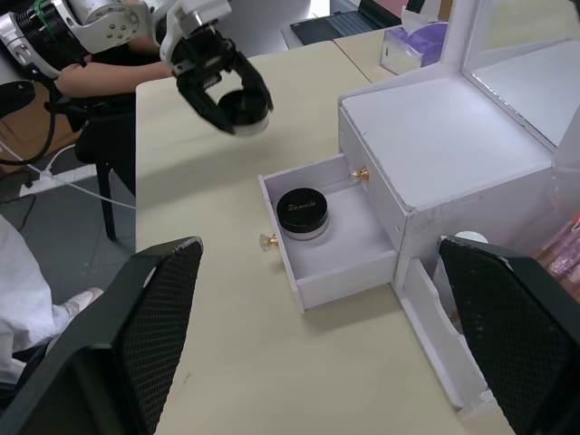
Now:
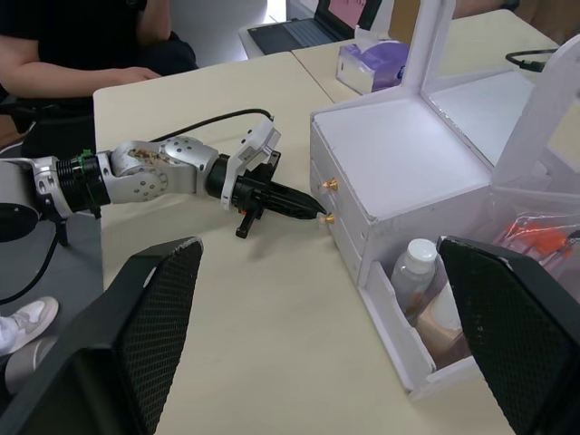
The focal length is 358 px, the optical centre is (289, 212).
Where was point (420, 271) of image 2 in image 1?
hidden
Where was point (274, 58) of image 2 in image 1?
[314, 47]
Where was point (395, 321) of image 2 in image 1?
[437, 324]
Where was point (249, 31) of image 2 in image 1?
[291, 26]
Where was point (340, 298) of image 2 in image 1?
[376, 297]
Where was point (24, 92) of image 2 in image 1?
[78, 93]
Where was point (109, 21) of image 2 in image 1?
hidden
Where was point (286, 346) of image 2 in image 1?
[315, 346]
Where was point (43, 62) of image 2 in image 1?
[94, 63]
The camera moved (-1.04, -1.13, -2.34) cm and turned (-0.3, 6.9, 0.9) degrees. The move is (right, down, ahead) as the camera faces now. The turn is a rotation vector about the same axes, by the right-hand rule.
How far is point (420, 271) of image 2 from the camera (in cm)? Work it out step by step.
Match in image 1: hidden, so can't triangulate
Depth ~ 28.4 cm
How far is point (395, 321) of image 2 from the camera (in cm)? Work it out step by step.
Match in image 1: (437, 324)
Lens distortion: small
Corrected for the turn = (437, 324) rotated by (0.3, -6.9, -0.9) degrees = (390, 316)
Parallax in x = 390 - 395 = -5 px, too small to triangulate
Depth ~ 30.6 cm
